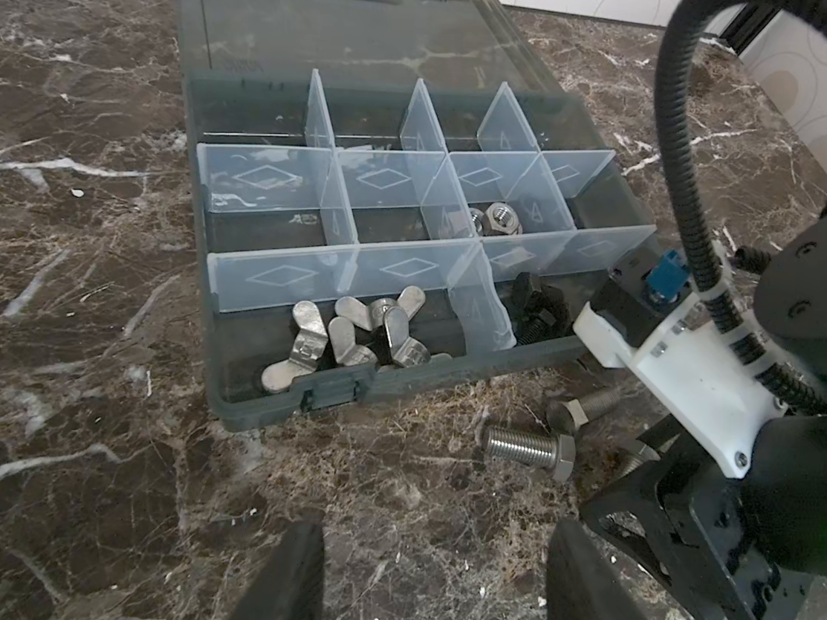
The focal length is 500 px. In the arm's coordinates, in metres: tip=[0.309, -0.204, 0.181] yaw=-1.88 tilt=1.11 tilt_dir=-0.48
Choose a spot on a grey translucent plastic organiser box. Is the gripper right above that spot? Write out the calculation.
Grey translucent plastic organiser box: pixel (258, 412)
Where the gripper would land: (311, 601)
Gap right in the image ≈ -0.037 m
Gap up in the image ≈ 0.062 m
Image right, in the arm's axes = (cos(yaw), sin(yaw)) = (cos(-1.88), sin(-1.88)) = (-0.304, -0.953)
Image up, in the arm's axes = (-sin(yaw), cos(yaw)) = (0.953, -0.304)
Move = gap right × image right + gap up × image up = -0.037 × (-0.304, -0.953) + 0.062 × (0.953, -0.304) = (0.070, 0.016) m
Goal = tip + move = (0.309, -0.204) + (0.070, 0.016) = (0.379, -0.188) m
Distance to move = √(0.070² + 0.016²) = 0.072 m
Lined up (within 0.02 m)? 0.072 ≥ 0.02, so no
